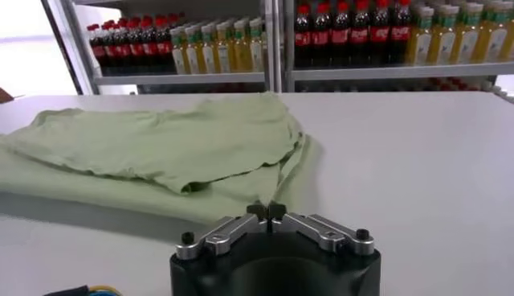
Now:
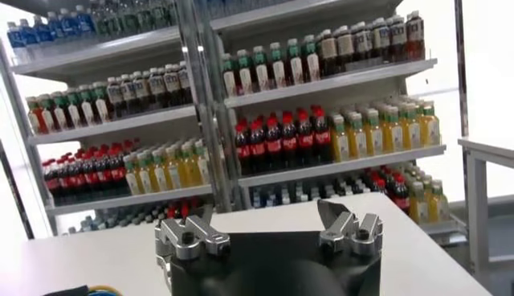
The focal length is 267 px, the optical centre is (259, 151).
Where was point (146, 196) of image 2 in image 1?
[192, 77]
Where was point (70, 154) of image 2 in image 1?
[113, 22]
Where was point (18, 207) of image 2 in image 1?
[70, 71]
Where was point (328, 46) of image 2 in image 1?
out of view
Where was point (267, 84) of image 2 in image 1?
out of view
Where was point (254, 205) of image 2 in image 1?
hidden
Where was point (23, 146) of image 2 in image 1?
[63, 12]
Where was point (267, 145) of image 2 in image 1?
[331, 35]
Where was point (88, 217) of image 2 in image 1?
[132, 93]
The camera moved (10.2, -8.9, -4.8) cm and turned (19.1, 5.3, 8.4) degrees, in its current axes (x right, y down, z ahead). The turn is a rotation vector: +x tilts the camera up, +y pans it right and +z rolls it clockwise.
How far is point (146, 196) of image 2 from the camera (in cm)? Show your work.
Same point in image 1: (192, 77)
Lens distortion: small
Without the rotation = (192, 77) rotated by (-19.1, -5.3, -8.4) degrees = (164, 179)
Shift in x = 164 - 146 = 18 px
Pixels from centre = 164 - 259 = -95 px
Depth = (focal length × move right - pixels from centre × move ahead) / shift = (267 × 10.2 - (-95) × (-4.8)) / 18 = (2723.4 - 456) / 18 = 2267.4 / 18 = 126.0 cm
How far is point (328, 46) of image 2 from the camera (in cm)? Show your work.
Same point in image 1: out of view, so can't triangulate
Depth ≈ 112.2 cm
